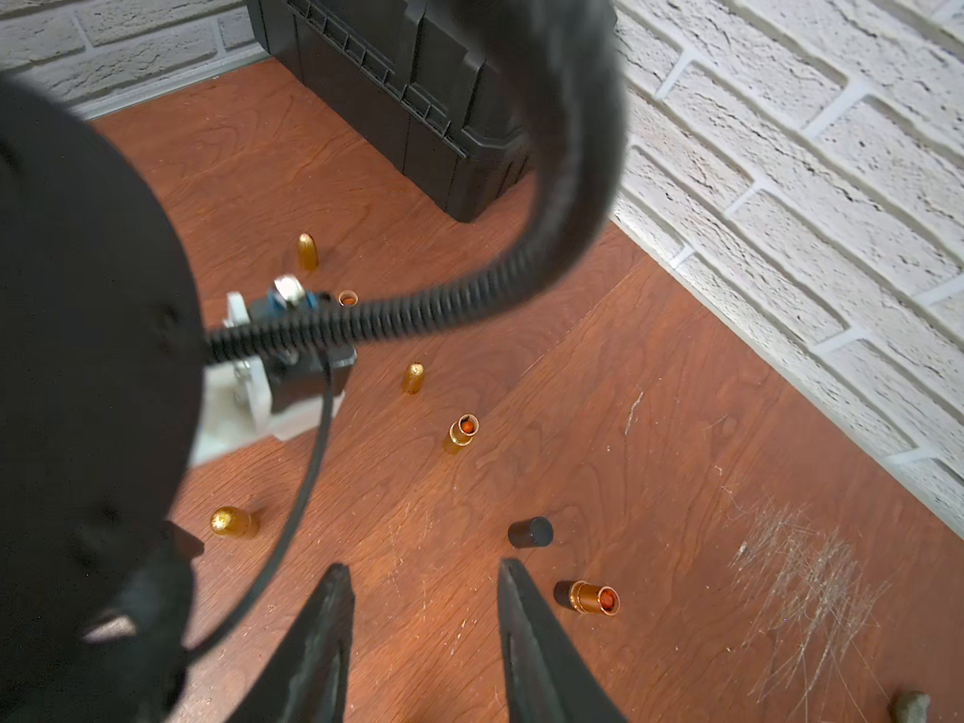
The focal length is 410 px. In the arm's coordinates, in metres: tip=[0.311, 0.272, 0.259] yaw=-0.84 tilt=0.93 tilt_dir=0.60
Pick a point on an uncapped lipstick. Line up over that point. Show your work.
Uncapped lipstick: pixel (587, 598)
Where the gripper would land: (375, 575)
Error right in the image ~ 0.149 m
Error up in the image ~ -0.012 m
Image right, in the arm's axes = (cos(yaw), sin(yaw)) = (cos(-0.84), sin(-0.84)) = (0.667, -0.745)
Image up, in the arm's axes = (-sin(yaw), cos(yaw)) = (0.745, 0.667)
Move = error right * image right + error up * image up = 0.149 * (0.667, -0.745) + (-0.012) * (0.745, 0.667) = (0.090, -0.119) m
New position = tip + move = (0.311, 0.272) + (0.090, -0.119) = (0.401, 0.153) m
Length of the move = sqrt(0.090**2 + (-0.119)**2) = 0.149 m
Lined up to begin with (within 0.02 m)? 0.149 >= 0.02, so no
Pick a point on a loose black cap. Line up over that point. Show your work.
Loose black cap: pixel (529, 533)
Where the gripper would land: (375, 575)
Error right in the image ~ 0.111 m
Error up in the image ~ 0.028 m
Image right, in the arm's axes = (cos(yaw), sin(yaw)) = (cos(-0.84), sin(-0.84)) = (0.667, -0.745)
Image up, in the arm's axes = (-sin(yaw), cos(yaw)) = (0.745, 0.667)
Move = error right * image right + error up * image up = 0.111 * (0.667, -0.745) + 0.028 * (0.745, 0.667) = (0.095, -0.064) m
New position = tip + move = (0.311, 0.272) + (0.095, -0.064) = (0.406, 0.208) m
Length of the move = sqrt(0.095**2 + (-0.064)**2) = 0.115 m
Lined up to begin with (within 0.02 m)? 0.115 >= 0.02, so no
